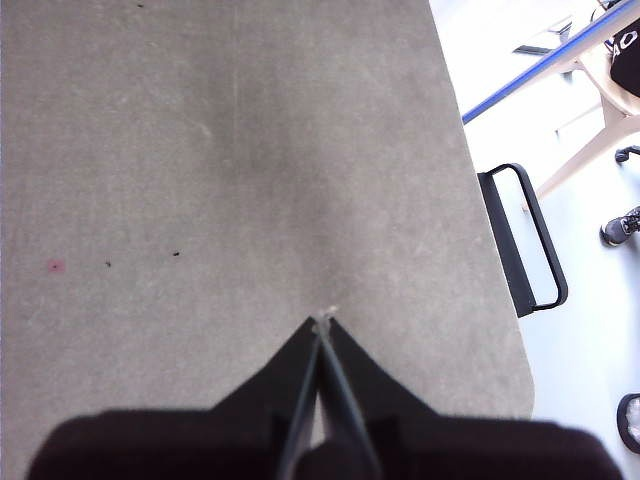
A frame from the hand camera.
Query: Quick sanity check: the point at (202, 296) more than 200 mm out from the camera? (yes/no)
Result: Yes.
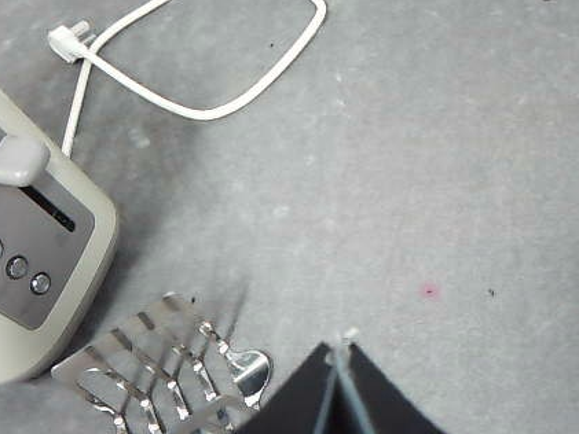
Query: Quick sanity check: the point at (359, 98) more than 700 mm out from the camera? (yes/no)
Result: No.
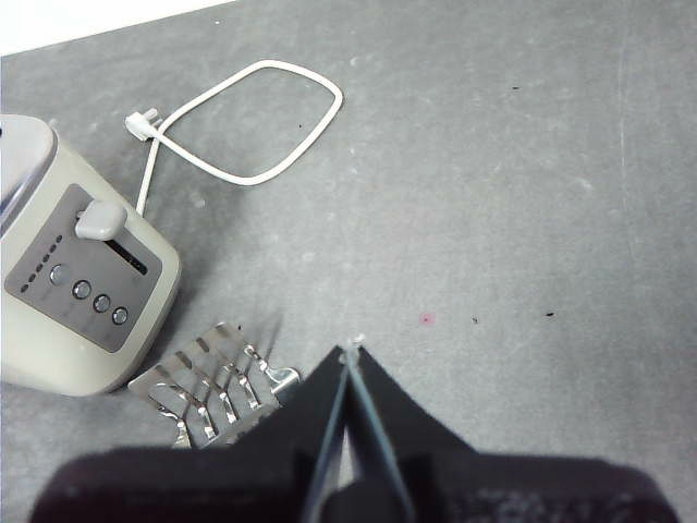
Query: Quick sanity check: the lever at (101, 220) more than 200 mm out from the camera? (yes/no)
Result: Yes.
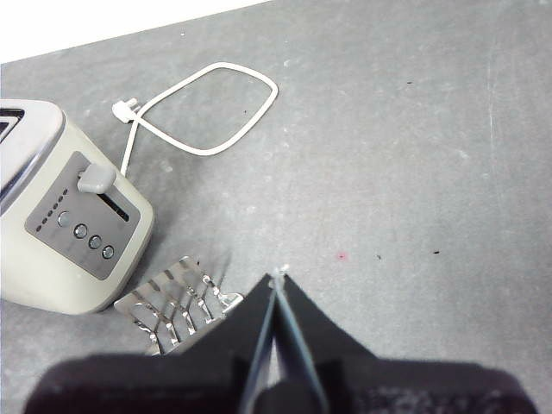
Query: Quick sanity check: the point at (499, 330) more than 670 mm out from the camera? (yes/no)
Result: No.
